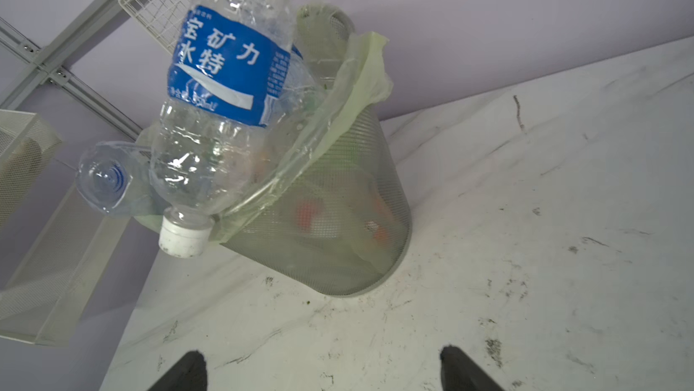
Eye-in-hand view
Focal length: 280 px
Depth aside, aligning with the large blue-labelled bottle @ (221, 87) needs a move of 2.1 inches to the left and 2.7 inches up.
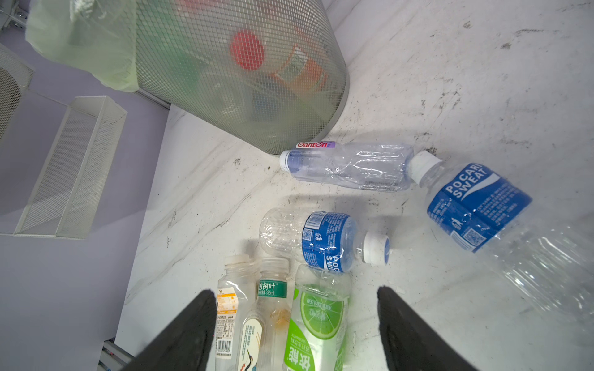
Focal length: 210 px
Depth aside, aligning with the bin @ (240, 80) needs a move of 2.0 inches to the left and 3.0 inches up.
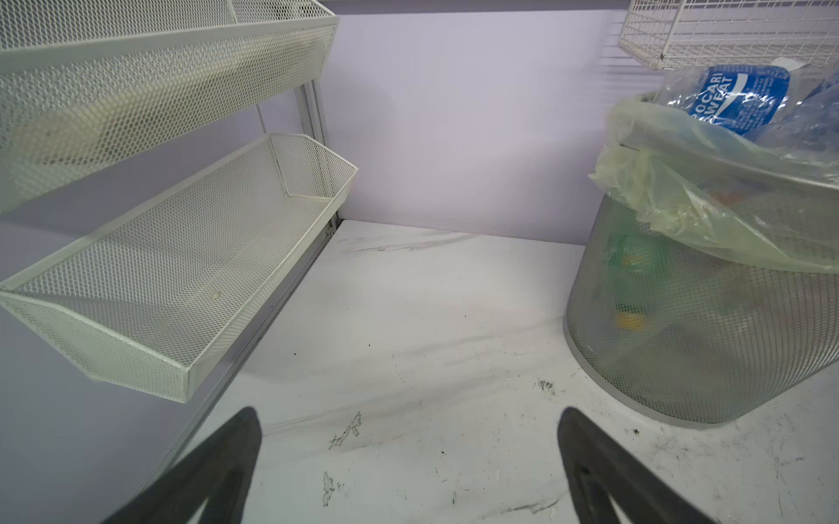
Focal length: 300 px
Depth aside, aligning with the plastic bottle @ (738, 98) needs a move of 9.8 inches to the right and 3.5 inches up.
